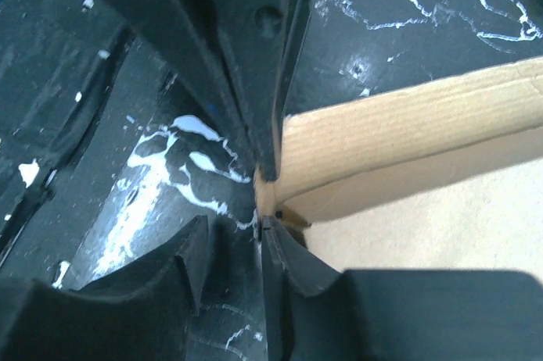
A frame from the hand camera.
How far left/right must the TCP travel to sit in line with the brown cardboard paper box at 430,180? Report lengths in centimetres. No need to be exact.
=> Estimate: 8 centimetres to the right.
